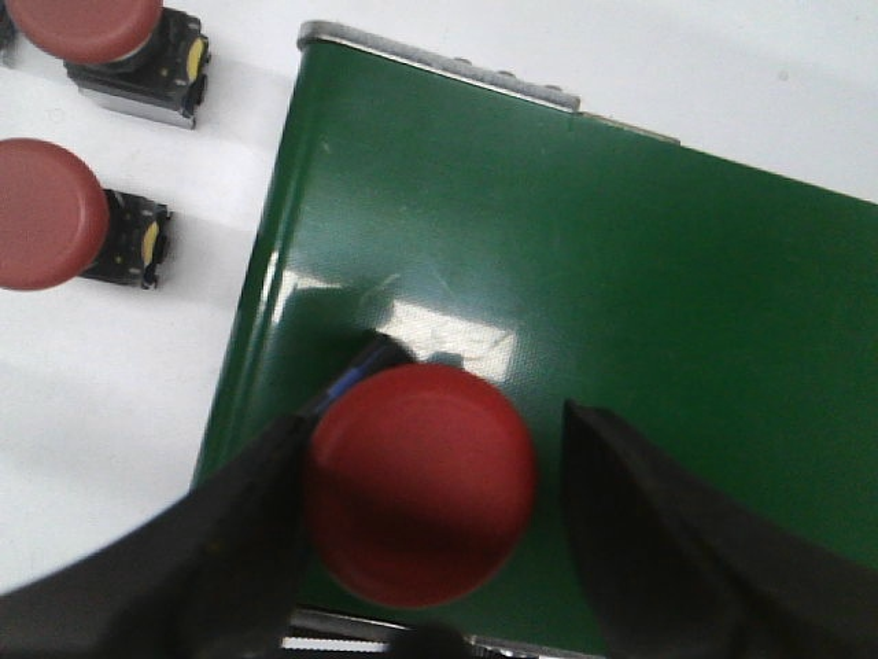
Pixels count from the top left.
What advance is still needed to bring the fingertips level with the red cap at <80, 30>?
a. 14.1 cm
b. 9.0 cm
b
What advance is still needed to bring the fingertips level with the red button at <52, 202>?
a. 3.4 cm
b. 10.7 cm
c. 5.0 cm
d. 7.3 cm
d
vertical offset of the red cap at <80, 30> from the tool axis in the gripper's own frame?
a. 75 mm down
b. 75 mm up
b
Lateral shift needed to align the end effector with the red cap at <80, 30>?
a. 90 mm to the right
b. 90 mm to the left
b
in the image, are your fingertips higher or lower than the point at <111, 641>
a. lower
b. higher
b
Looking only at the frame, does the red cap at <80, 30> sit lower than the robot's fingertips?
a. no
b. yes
a
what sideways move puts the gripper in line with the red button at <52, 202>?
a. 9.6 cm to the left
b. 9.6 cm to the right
a
